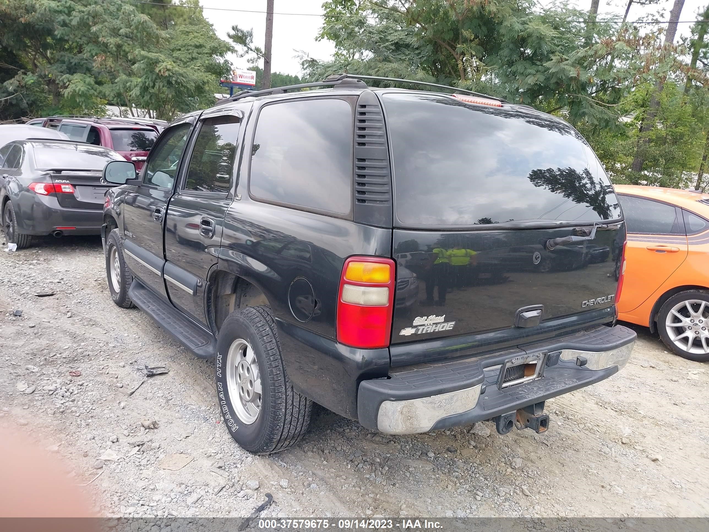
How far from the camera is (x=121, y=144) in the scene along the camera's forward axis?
10.0m

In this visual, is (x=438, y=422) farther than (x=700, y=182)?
No

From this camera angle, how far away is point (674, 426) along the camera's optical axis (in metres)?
3.82

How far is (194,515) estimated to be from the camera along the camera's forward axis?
103 inches

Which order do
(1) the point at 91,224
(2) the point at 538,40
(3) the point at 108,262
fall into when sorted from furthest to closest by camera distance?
(2) the point at 538,40
(1) the point at 91,224
(3) the point at 108,262

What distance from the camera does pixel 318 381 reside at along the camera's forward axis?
8.22 ft

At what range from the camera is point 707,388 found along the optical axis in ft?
14.7

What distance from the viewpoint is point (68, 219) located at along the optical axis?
7.17 m

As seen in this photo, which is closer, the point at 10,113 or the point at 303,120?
the point at 303,120

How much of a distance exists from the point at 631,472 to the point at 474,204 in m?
2.03

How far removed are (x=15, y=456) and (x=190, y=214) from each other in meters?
1.74

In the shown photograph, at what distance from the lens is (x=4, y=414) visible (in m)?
3.37

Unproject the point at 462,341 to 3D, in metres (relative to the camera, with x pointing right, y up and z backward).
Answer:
(0.53, -0.37, -2.56)

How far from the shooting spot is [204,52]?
58.2ft

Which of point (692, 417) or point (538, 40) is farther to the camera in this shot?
point (538, 40)

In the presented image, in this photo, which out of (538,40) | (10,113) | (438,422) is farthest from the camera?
(10,113)

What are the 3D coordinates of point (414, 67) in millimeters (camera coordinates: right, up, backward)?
(1327, 4401, -11633)

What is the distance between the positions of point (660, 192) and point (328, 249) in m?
4.72

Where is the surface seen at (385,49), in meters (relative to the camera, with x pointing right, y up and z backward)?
(0.71, 4.92, -11.92)

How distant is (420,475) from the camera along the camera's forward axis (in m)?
3.03

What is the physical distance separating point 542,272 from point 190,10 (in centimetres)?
3579

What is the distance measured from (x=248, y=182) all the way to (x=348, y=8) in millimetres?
17166

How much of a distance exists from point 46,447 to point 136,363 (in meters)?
1.21
